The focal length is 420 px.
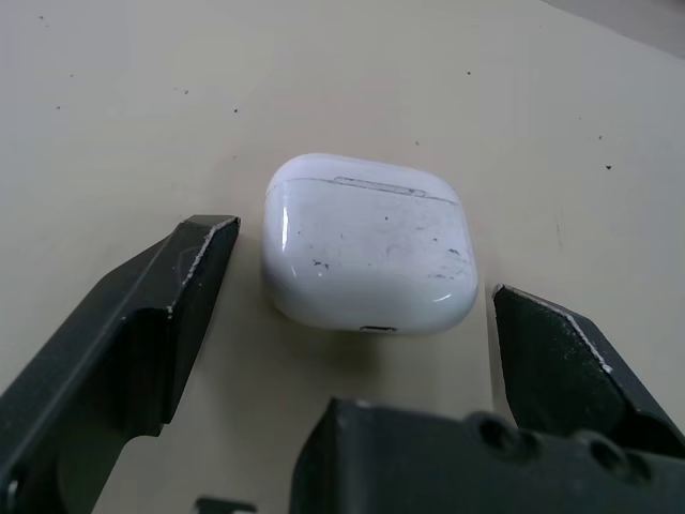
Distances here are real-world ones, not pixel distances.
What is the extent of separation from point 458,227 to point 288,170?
4.1cm

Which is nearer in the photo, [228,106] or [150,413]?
[150,413]

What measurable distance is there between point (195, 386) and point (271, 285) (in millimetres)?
25

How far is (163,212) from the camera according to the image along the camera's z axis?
10.3 cm

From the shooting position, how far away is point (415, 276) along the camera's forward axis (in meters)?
0.087

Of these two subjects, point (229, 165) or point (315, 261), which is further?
point (229, 165)

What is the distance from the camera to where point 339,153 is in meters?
0.126

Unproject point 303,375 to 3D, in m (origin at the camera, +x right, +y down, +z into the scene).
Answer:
(-0.009, 0.026, 0.093)

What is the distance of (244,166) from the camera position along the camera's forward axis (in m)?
0.116

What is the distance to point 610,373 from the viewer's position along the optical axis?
69 millimetres

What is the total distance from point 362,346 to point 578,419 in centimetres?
4.6

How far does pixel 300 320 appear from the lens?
88 millimetres

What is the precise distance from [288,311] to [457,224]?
4.3 cm

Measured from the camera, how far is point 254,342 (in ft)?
0.309

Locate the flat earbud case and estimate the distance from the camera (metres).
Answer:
[369, 251], 0.088 metres

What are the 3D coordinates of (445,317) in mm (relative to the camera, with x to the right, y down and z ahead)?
(22, 13, 90)

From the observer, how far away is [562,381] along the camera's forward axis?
7.7cm
